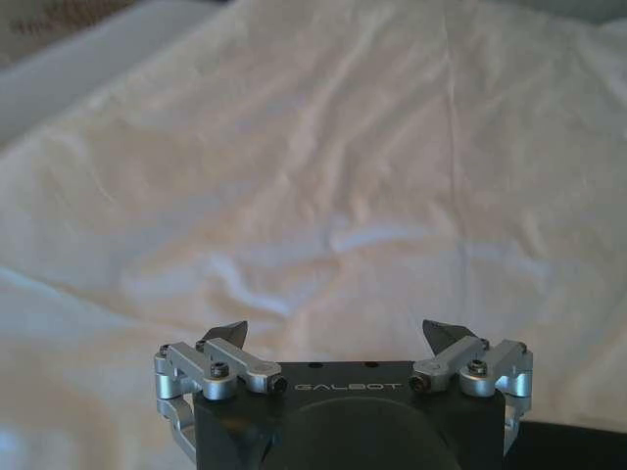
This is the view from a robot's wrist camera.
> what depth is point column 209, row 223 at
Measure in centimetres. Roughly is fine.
Approximately 36 cm
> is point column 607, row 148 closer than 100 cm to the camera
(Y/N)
Y
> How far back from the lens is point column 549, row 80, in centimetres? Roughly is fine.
Approximately 77 cm
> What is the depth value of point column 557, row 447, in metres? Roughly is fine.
Approximately 0.27 m
